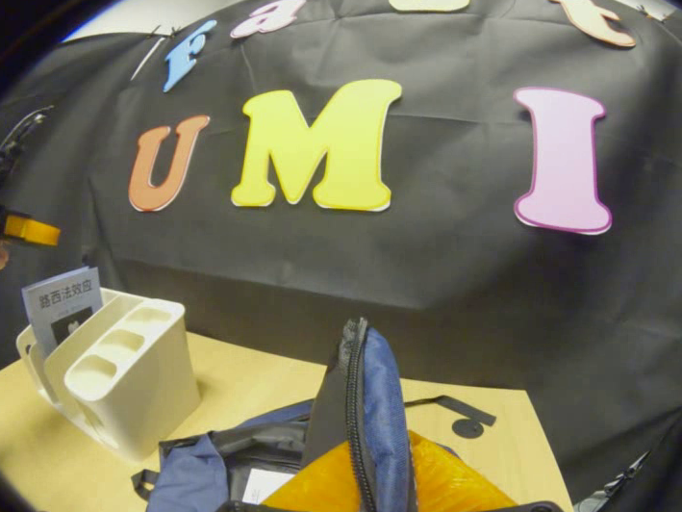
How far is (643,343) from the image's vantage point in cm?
34.1

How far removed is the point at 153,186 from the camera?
782 mm

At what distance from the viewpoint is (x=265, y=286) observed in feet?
2.000

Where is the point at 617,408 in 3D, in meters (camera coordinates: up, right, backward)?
(-0.296, 0.519, -0.354)

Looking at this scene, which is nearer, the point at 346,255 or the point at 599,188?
the point at 599,188

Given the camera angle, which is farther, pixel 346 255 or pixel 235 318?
pixel 235 318

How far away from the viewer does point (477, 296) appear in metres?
0.465

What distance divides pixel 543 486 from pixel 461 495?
36.9cm

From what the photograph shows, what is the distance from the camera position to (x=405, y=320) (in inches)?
20.29

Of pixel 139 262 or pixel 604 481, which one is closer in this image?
pixel 604 481

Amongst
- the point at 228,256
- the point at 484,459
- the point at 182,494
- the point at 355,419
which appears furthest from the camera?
the point at 228,256

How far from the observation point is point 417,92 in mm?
492

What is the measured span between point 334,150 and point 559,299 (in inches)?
19.02

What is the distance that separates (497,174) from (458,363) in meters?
0.374

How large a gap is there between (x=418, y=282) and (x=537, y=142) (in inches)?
12.83

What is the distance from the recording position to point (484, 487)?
0.222 feet

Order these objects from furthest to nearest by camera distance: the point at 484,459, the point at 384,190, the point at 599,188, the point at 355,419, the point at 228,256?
the point at 228,256 > the point at 384,190 > the point at 599,188 > the point at 484,459 > the point at 355,419

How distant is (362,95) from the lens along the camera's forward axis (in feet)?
1.748

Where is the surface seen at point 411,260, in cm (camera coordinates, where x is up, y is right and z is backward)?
(-0.6, 11.3, -50.2)

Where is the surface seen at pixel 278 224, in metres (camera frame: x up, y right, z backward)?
(0.072, -0.120, -0.603)

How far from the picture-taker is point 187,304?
71.7 cm

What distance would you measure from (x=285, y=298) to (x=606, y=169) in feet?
2.032

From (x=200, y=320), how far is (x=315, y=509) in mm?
731
